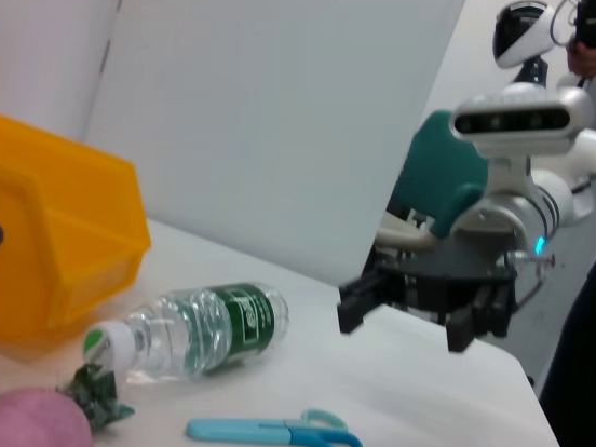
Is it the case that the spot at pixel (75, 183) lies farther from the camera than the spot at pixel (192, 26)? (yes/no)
no
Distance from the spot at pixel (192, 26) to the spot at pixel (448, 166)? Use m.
1.082 meters
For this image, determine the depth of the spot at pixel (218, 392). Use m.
0.464 meters
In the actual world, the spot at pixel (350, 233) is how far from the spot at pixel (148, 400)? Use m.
0.452 meters
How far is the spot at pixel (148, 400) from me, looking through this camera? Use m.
0.425 meters
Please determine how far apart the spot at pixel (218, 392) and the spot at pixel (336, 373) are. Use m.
0.135 meters
